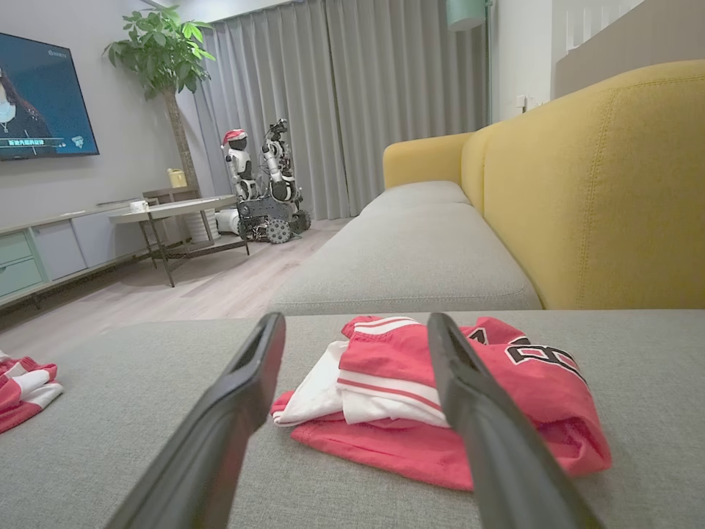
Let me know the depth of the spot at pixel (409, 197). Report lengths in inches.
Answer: 79.0
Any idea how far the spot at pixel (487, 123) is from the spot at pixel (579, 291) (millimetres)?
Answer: 3322
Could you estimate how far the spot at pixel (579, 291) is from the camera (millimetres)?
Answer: 592
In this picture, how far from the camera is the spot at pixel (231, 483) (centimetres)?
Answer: 6.8
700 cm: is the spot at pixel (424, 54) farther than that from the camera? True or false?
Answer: false
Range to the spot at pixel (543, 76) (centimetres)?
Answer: 175.6
